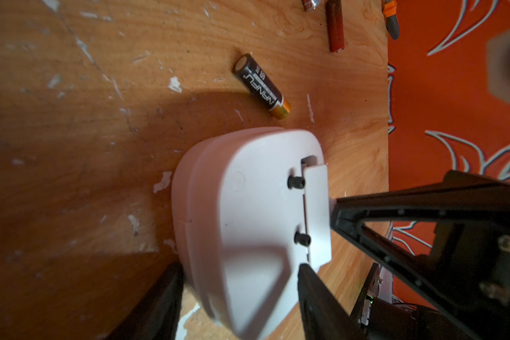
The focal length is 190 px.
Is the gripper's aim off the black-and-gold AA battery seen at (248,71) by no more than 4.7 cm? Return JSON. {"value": false}
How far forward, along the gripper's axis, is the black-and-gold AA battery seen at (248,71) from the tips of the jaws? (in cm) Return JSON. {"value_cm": 6.0}
